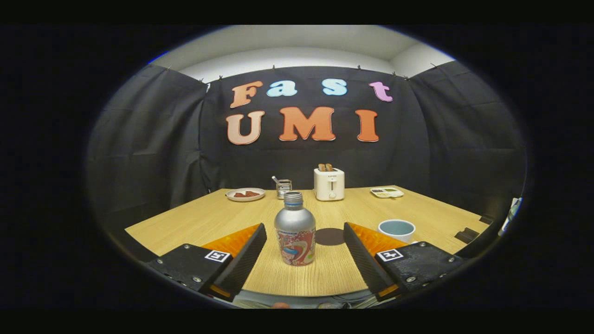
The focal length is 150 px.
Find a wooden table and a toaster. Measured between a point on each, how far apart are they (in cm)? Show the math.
Wooden table: at (208, 218), depth: about 43.7 cm
Toaster: at (329, 184), depth: about 62.6 cm
Difference in the image plane: about 45.7 cm
Depth difference = 62.6 - 43.7 = 18.9 cm
Total distance = sqrt(difference in the image plane^2 + depth difference^2) = sqrt(45.7^2 + 18.9^2) = 49.5 cm
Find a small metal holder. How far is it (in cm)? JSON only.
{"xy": [283, 187], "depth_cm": 69.0}
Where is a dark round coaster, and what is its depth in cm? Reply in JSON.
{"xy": [330, 236], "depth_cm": 34.0}
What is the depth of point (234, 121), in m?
0.887
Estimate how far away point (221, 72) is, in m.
0.881
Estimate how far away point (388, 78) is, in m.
0.795
